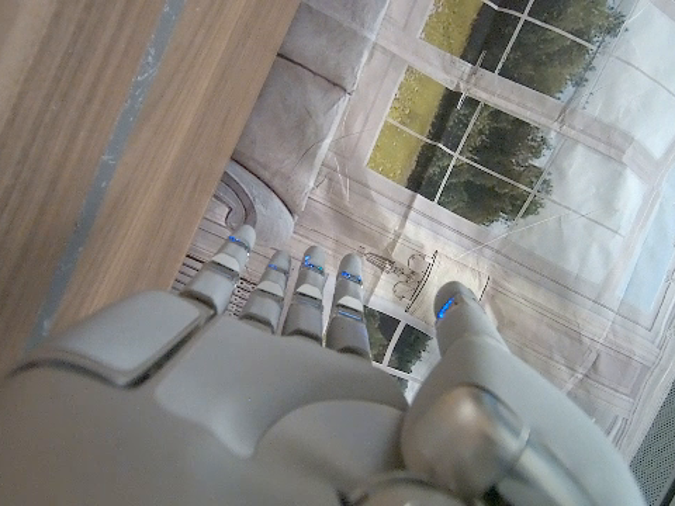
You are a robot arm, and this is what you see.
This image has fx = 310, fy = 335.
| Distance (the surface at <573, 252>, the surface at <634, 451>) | 384 mm |
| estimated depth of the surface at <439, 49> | 490 mm |
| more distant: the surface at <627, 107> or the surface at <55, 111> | The surface at <627, 107> |
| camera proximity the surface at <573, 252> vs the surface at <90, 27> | The surface at <90, 27> |
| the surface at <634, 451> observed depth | 582 mm |
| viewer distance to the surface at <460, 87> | 494 mm |
